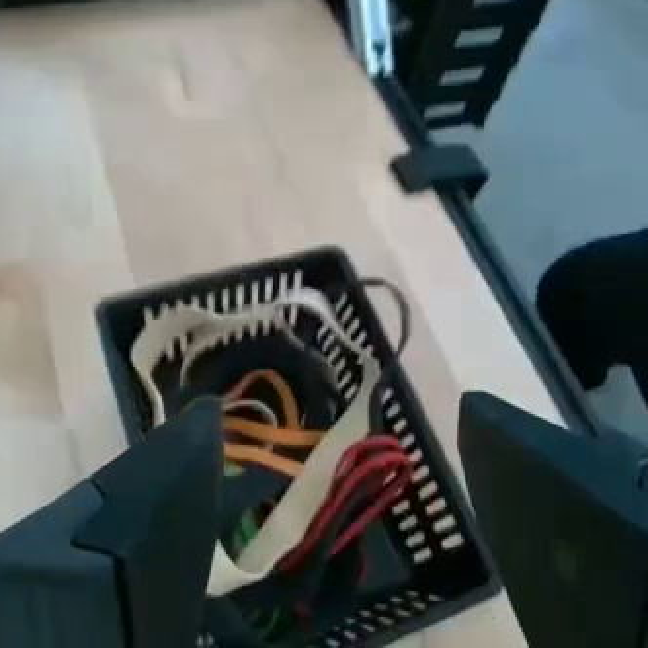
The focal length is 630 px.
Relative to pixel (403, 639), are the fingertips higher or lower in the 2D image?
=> Higher
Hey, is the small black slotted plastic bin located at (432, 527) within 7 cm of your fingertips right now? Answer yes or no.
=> No
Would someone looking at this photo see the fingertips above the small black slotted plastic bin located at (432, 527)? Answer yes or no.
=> Yes
